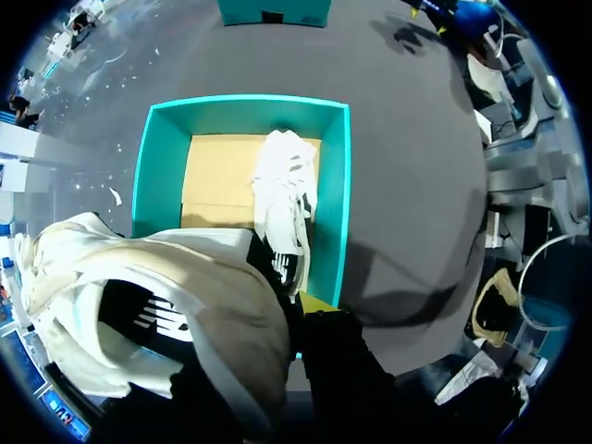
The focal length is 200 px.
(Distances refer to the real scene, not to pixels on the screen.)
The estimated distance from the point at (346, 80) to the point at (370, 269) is forty-four centimetres.
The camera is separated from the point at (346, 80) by thirty-six centimetres.
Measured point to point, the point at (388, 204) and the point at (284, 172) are twenty-four centimetres apart.
